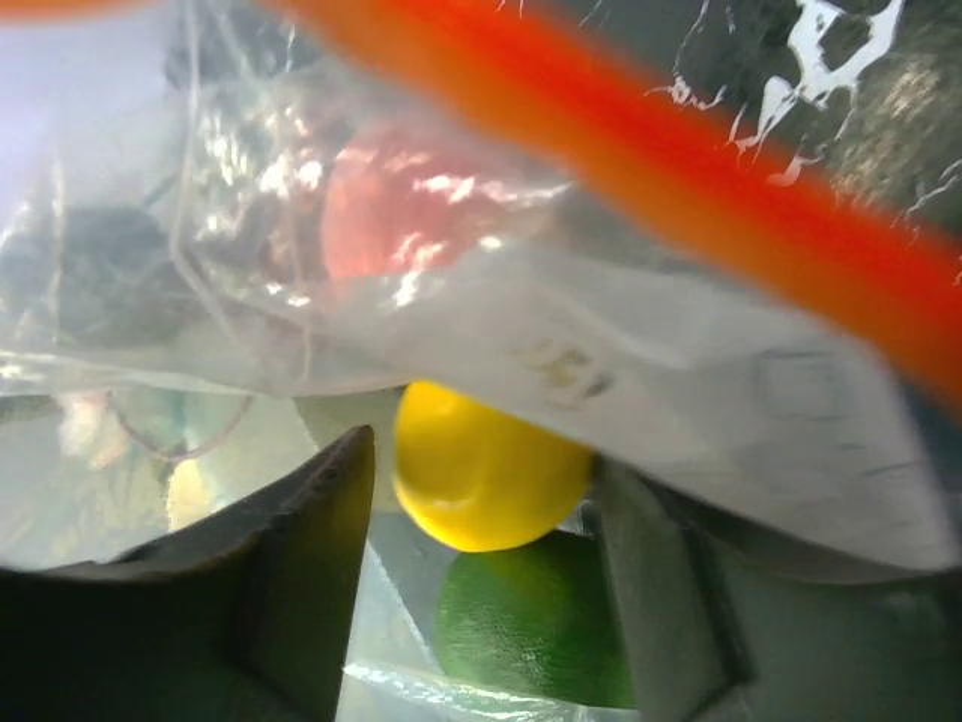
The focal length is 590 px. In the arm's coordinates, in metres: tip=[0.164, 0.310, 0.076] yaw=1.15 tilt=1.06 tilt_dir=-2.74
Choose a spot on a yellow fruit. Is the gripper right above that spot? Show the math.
Yellow fruit: at (496, 489)
Spot straight below the gripper: (479, 444)
Gap right in the image: about 0.009 m
Gap up in the image: about -0.009 m
Image right, in the arm's axes = (cos(yaw), sin(yaw)) = (cos(1.15), sin(1.15)) = (0.408, 0.913)
Image up, in the arm's axes = (-sin(yaw), cos(yaw)) = (-0.913, 0.408)
Move = gap right * image right + gap up * image up = 0.009 * (0.408, 0.913) + (-0.009) * (-0.913, 0.408) = (0.012, 0.005) m
Target = tip + move = (0.164, 0.310) + (0.012, 0.005) = (0.176, 0.315) m
Length of the move = sqrt(0.012^2 + 0.005^2) = 0.013 m
Lined up (within 0.02 m)? 0.013 < 0.02, so yes
